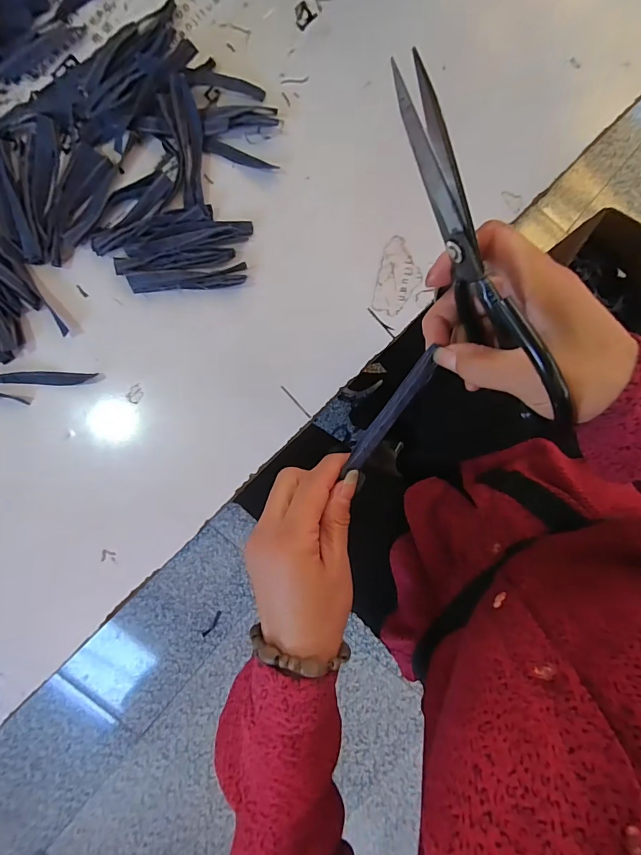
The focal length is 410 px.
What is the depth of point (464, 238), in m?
0.19
